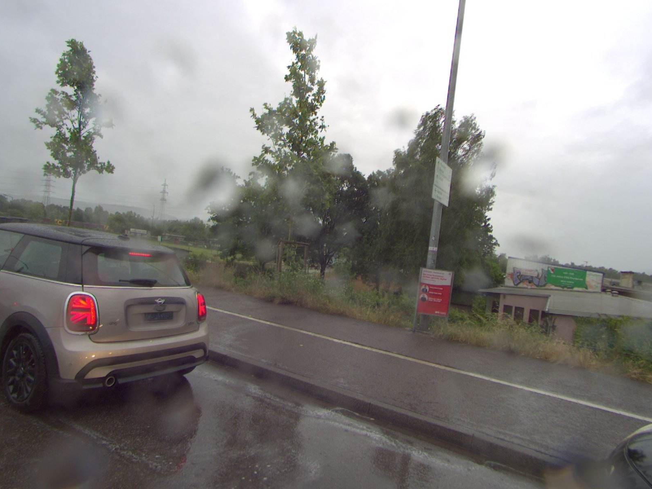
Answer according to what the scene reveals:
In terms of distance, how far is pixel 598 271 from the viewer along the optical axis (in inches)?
1889

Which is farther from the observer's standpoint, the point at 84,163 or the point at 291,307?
the point at 84,163

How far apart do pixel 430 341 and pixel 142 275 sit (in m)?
5.34

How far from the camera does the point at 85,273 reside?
3241mm

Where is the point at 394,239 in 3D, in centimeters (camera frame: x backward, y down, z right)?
(-3599, -42, 608)

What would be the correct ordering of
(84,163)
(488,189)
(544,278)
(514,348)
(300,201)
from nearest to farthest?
(514,348) → (300,201) → (84,163) → (488,189) → (544,278)

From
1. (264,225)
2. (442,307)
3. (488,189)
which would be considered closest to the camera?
(442,307)

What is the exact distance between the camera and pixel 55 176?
55.7 feet

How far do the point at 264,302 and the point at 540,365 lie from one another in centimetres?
563

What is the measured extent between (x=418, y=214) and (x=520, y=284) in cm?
2584

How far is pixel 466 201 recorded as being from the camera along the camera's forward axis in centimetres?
3384

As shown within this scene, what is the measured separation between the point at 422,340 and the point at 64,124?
1669cm

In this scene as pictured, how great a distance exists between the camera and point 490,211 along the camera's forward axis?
171 feet

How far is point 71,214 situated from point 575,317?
70.5 feet

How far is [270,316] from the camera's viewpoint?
310 inches

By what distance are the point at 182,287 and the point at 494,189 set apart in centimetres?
3268

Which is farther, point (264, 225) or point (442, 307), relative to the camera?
point (264, 225)

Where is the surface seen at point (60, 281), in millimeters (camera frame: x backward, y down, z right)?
(-3752, 337, -2542)

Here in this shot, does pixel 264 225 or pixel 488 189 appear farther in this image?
pixel 264 225

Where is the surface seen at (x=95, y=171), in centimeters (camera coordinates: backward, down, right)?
(-1688, -299, -980)

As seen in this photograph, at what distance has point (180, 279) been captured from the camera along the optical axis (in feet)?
12.8

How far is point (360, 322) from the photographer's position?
8442 millimetres

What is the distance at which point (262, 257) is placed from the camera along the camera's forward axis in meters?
47.4
